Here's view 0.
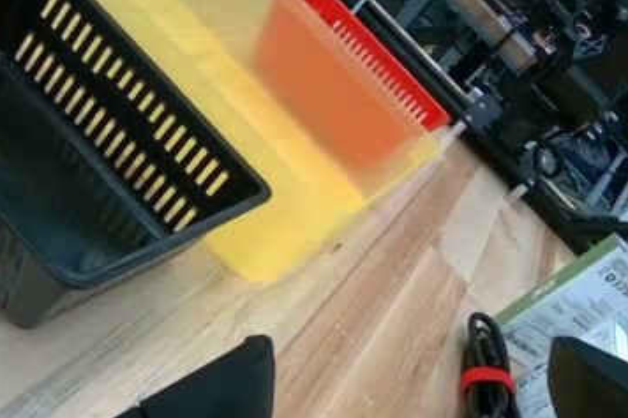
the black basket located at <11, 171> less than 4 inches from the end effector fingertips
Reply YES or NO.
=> NO.
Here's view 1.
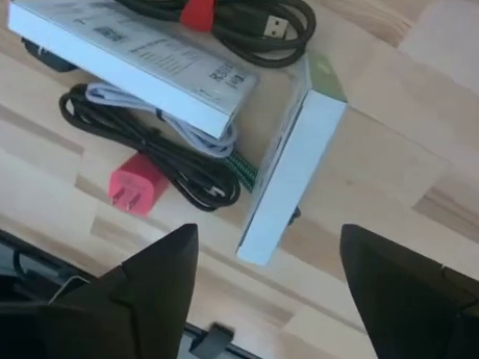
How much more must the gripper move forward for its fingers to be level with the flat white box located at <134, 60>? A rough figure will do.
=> 3 inches.
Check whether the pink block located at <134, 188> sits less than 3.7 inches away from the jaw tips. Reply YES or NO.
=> NO.
